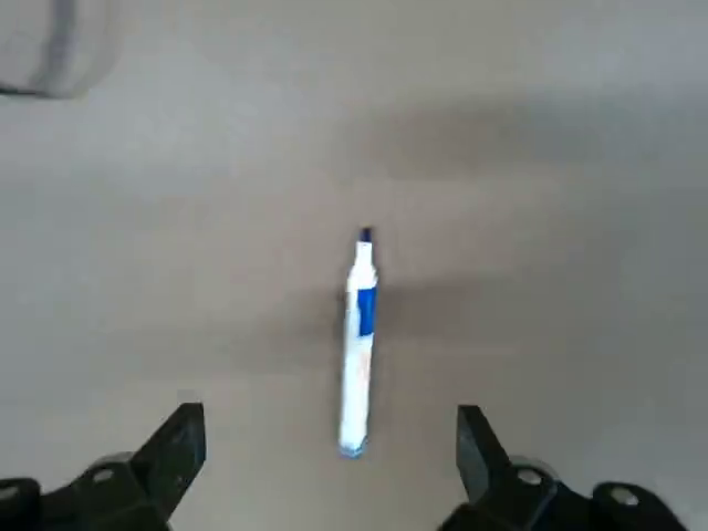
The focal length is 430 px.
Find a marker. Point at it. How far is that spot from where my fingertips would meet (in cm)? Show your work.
Where the fingertips would meet: at (333, 410), depth ≈ 15.6 cm
Marker: at (357, 343), depth ≈ 23.9 cm
Ahead = object depth - fingertip depth = 23.9 - 15.6 = 8.3 cm
Right of the fingertips ≈ 0.9 cm
Down from the fingertips ≈ -1.1 cm
Distance = √(ahead² + right² + down²) = √(8.3² + 0.9² + (-1.1)²) = 8.4 cm
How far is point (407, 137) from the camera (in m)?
0.21
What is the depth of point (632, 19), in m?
0.20
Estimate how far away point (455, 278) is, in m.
0.24
